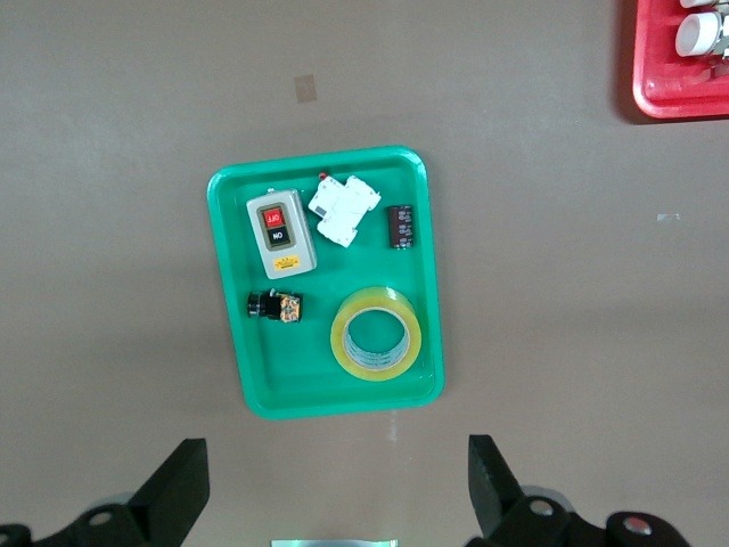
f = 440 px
How far would I have to move to get from the green tray seen at 296,376 to the tape seen at 376,301 in a straight line?
(A) 6.7 in
(B) 2.0 in
(C) 3.6 in
(D) 12.2 in
A
Range to the tape seen at 376,301?
(A) 12.9 in
(B) 20.9 in
B
I want the depth gap: how far behind point 262,199 is the green tray seen at 296,376?
(A) 2.3 in
(B) 4.0 in
B
does point 314,261 sit further than 50 in away from the lens
(A) Yes
(B) No
B
Distance of point 299,299 from camera < 10 in?
(A) Yes
(B) No
B
Estimate how far from the lens point 270,144 is.
(A) 40.0 in
(B) 11.1 in
(C) 21.1 in
C
